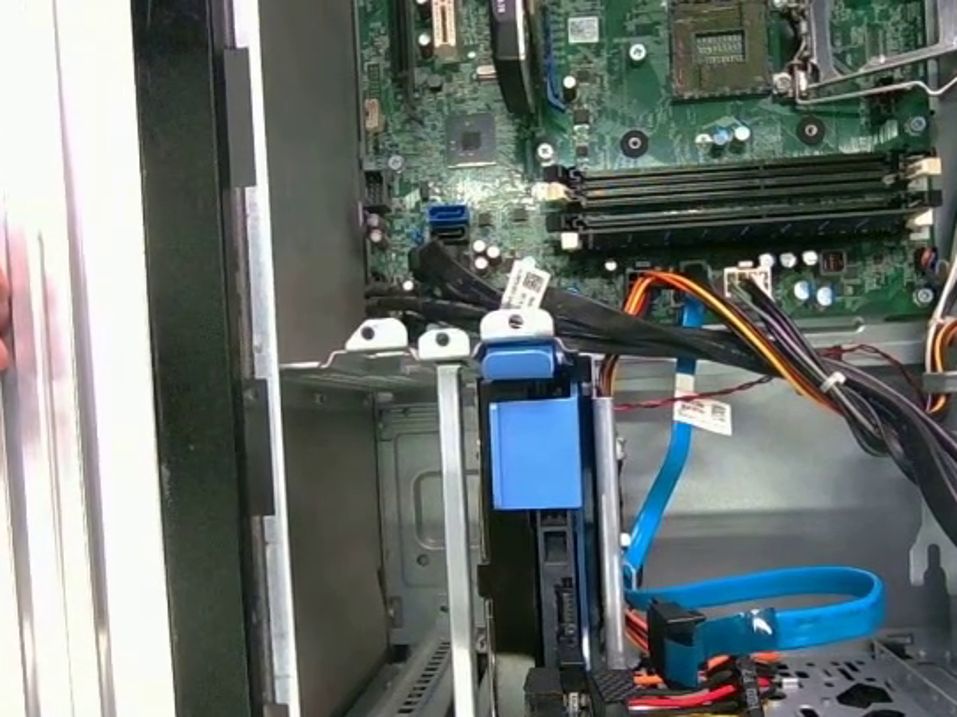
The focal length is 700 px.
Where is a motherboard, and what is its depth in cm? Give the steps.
Position in the image: (602, 140)
Endpoints: (364, 159), (933, 159)
Apparent size = 933 - 364 = 569 px
True size ≈ 23.8 cm
Distance = focal length · true size / apparent size = 700 · 23.8 / 569 = 29.3 cm
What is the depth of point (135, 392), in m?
0.342
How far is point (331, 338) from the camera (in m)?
0.249
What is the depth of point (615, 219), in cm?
29.4
